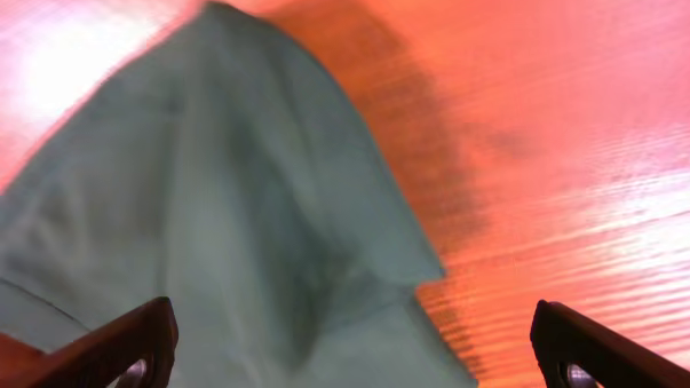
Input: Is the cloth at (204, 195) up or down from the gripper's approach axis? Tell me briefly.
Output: Move down.
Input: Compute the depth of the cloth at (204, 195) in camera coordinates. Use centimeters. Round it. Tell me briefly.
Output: I'd say 24 cm.
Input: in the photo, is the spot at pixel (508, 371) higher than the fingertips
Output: No.
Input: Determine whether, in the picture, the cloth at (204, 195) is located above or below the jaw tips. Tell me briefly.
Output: In the picture, the cloth at (204, 195) is above the jaw tips.
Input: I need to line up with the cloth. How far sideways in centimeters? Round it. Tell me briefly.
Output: 11 cm left to line up with the cloth.
